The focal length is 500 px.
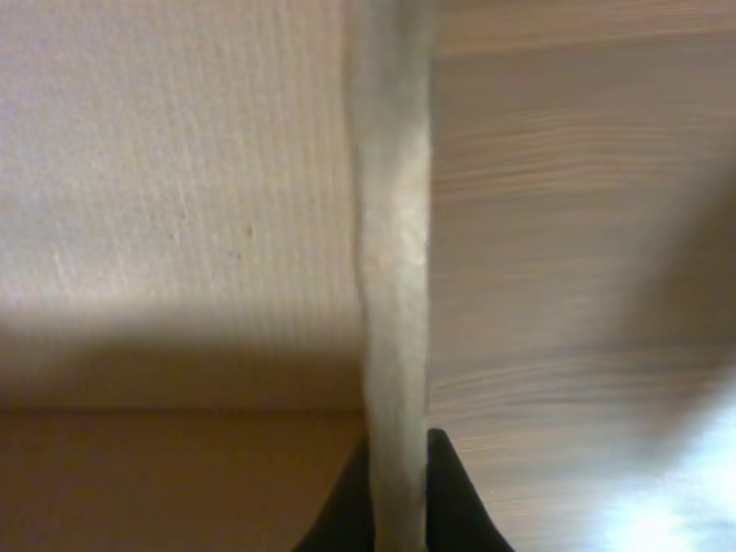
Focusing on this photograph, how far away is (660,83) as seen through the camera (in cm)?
34.0

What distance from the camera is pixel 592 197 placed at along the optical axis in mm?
349

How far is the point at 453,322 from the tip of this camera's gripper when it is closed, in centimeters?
27.0

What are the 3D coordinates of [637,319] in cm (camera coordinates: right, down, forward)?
(20.0, 3.2, 35.3)

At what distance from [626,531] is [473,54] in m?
0.376

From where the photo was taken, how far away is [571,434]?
362 millimetres

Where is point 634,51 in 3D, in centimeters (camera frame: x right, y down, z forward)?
(19.1, -16.1, 33.9)

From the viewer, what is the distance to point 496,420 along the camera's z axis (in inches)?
14.35

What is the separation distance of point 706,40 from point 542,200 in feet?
0.539

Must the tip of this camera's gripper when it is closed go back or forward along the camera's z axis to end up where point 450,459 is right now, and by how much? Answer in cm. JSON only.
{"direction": "back", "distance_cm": 1.7}

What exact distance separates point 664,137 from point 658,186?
36 mm

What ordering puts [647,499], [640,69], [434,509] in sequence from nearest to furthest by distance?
1. [434,509]
2. [640,69]
3. [647,499]

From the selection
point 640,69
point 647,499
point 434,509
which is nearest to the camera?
point 434,509

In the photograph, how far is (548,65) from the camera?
34.4 cm

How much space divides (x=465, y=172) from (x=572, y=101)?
0.303 ft

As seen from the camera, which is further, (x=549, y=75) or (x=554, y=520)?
(x=554, y=520)

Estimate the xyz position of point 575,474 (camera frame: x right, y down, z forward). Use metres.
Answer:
(0.158, 0.151, 0.364)

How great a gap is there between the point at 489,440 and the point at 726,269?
0.714 ft

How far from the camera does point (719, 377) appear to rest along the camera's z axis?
1.154 feet

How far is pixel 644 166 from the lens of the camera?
0.345 meters

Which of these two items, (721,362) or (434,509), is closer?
(434,509)

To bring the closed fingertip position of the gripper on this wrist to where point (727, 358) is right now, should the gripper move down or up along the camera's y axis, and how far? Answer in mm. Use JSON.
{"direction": "down", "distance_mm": 28}

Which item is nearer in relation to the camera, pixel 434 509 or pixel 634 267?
pixel 434 509

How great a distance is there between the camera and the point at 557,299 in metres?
0.355

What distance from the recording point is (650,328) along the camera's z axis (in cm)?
35.3

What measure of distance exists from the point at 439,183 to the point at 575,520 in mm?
276

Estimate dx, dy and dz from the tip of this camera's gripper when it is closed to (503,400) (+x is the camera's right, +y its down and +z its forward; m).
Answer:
(0.094, 0.059, 0.268)
